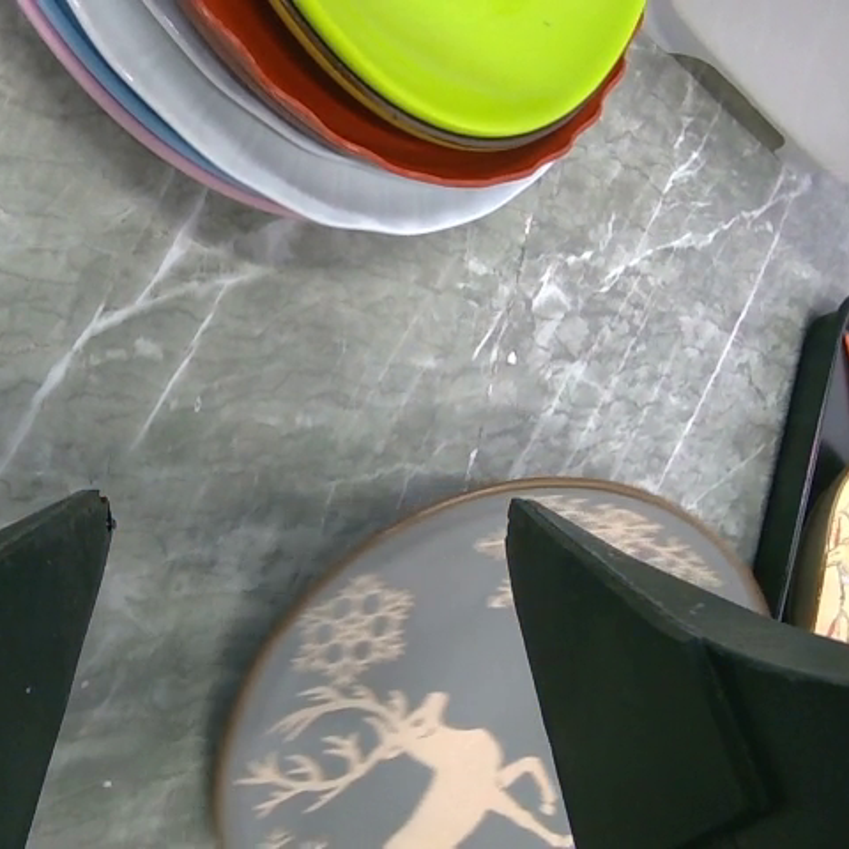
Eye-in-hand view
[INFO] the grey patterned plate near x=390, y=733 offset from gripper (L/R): right 26 millimeters
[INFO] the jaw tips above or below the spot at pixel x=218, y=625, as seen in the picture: above
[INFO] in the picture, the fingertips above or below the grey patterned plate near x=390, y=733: above
